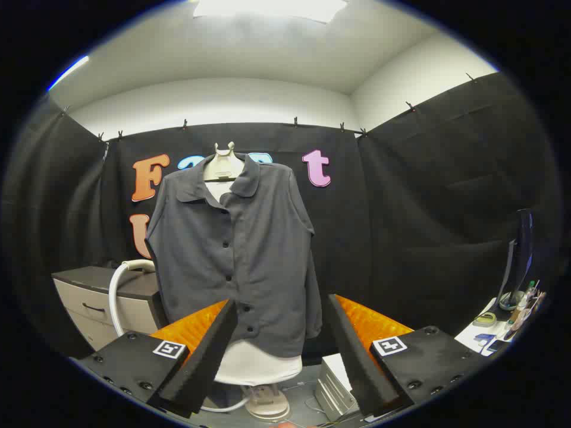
Distance of the collar at x=245, y=185 relative to the pale mannequin torso at x=257, y=364? Report lengths in inches. Number only.
23.4
Distance of pixel x=238, y=222 relative to pixel x=397, y=242? Report lengths in inches. Number only.
39.8
Distance of pixel x=153, y=120 relative to pixel x=348, y=282? Report lengths in inches. Number only.
79.2
